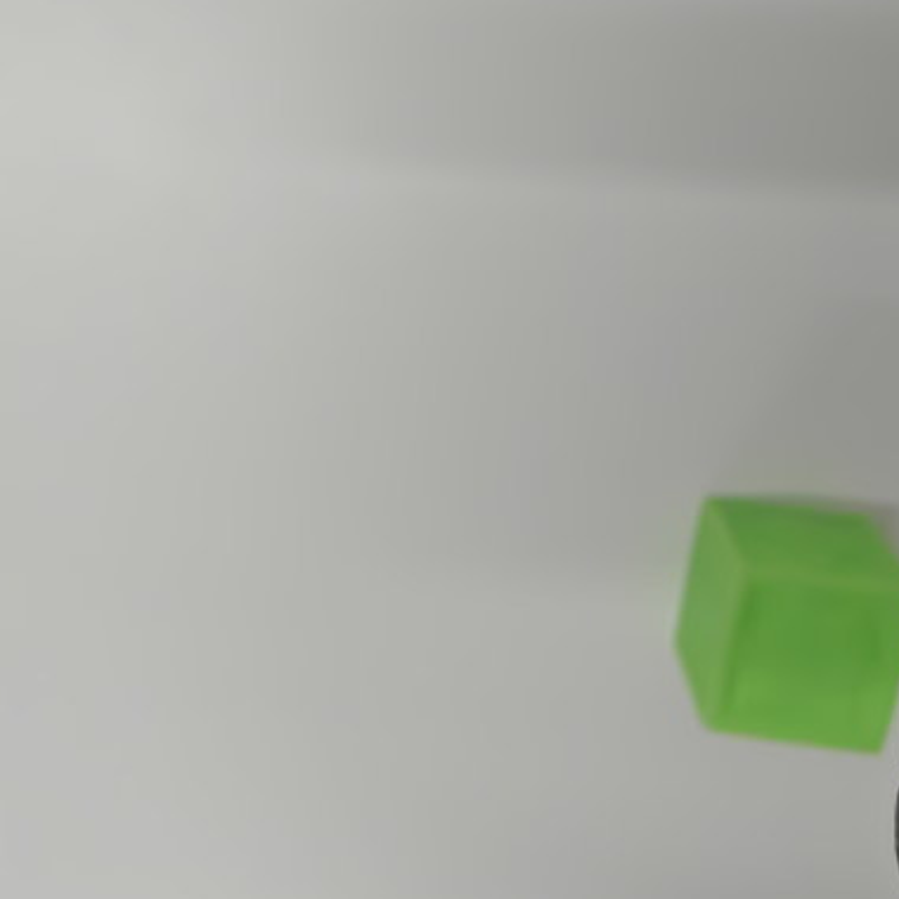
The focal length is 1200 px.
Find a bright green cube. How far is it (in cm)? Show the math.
Position in the image: (800, 604)
Edges: (780, 739), (817, 510)
Size in pixels = √((817 − 780)² + (739 − 510)²) = 232 px
Actual size ≈ 7.3 cm
Depth = focal length × actual size / size in pixels = 1200 × 7.3 / 232 = 37.8 cm
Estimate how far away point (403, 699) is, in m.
0.413
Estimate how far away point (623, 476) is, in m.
0.388
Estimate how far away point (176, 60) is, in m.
0.350
